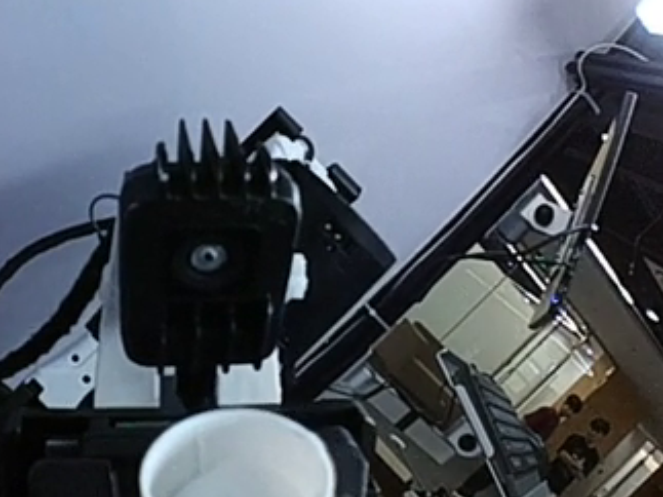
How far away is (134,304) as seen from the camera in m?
0.148

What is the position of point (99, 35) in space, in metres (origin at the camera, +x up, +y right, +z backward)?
(0.207, -0.225, -0.640)

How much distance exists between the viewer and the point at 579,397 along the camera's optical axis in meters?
5.478

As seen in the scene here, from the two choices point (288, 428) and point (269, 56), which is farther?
point (269, 56)

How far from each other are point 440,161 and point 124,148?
0.339 m

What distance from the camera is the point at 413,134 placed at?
2.461 ft

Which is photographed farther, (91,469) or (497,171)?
(497,171)

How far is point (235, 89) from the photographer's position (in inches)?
27.12

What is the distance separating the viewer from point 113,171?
0.686 meters

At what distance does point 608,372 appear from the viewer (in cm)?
547.1

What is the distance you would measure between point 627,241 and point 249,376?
5.681 metres

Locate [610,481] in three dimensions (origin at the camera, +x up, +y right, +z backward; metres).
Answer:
(-1.950, 2.339, -5.377)

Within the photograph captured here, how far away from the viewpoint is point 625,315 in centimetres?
545.3

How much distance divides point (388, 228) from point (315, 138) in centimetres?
13.3

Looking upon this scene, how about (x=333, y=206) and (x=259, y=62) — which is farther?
(x=259, y=62)

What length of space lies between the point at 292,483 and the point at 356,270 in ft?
0.597

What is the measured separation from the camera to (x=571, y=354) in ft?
17.567

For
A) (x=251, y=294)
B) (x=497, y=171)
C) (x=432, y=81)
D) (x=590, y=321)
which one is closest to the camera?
(x=251, y=294)

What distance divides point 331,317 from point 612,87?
0.571 metres

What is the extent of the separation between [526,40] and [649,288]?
5.163 meters

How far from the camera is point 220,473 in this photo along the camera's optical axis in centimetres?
7.4

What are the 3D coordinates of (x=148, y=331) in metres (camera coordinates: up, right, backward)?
(-0.019, -0.040, -0.154)

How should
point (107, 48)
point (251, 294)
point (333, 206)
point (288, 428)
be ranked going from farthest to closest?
point (107, 48) > point (333, 206) > point (251, 294) > point (288, 428)
